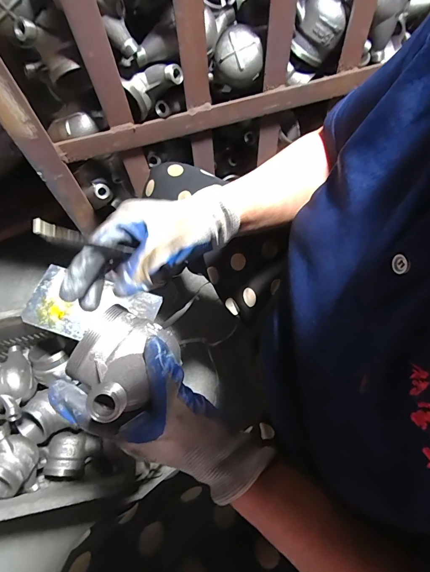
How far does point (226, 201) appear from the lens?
1.070ft

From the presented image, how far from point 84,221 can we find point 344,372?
2.039 feet

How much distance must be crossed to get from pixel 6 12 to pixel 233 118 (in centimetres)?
34.7

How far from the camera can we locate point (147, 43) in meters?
0.481

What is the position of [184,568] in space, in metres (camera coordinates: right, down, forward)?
(-0.028, 0.261, 0.308)

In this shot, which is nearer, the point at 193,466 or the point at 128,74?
the point at 193,466

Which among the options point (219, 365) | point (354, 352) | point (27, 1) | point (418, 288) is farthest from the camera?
point (219, 365)

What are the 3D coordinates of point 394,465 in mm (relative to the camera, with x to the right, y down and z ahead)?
(99, 99, 184)

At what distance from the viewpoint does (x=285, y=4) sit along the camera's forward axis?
451mm

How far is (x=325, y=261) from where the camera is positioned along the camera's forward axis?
0.267 meters

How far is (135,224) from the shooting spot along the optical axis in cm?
29.5

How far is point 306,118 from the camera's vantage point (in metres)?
0.679

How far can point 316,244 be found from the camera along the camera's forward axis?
0.283 m

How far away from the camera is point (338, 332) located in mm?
236

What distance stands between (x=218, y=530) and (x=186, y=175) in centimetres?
45.4

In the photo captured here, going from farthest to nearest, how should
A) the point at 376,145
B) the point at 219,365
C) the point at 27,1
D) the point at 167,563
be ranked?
the point at 219,365 > the point at 27,1 > the point at 167,563 > the point at 376,145

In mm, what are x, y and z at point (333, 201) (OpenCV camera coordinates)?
(99, -70, 278)

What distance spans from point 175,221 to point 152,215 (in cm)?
2.1

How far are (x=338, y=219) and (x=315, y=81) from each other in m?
0.430

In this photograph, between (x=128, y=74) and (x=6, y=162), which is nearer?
(x=128, y=74)

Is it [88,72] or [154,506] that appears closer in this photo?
[154,506]

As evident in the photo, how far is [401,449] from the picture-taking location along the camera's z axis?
0.581ft

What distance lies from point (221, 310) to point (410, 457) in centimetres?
69.4
